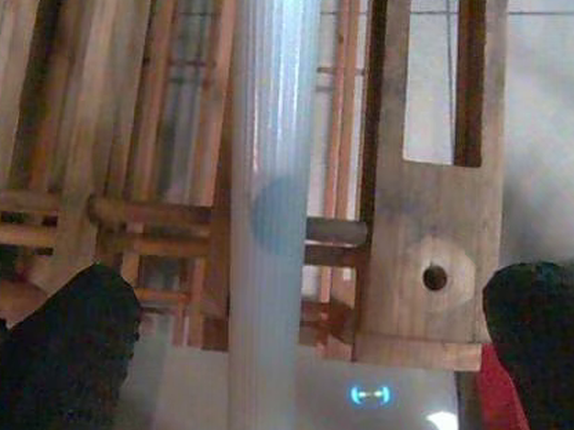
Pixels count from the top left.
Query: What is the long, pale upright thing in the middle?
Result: It is a whitish, ribbed tube or pole.
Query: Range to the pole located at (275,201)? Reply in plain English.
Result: The pole located at (275,201) appears at a camera distance of 5.5 inches.
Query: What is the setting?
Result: Indoors, by a wooden slatted structure
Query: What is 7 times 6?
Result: 42
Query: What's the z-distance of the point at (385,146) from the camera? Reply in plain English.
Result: Relative to the camera, the point at (385,146) sits at a depth of 7.2 inches.
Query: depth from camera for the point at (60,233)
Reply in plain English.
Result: Seen from the camera, the point at (60,233) lies at a depth of 6.9 inches.
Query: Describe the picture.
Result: A pale ribbed tube stands between two dark gripper fingers, in front of a slatted wooden structure.
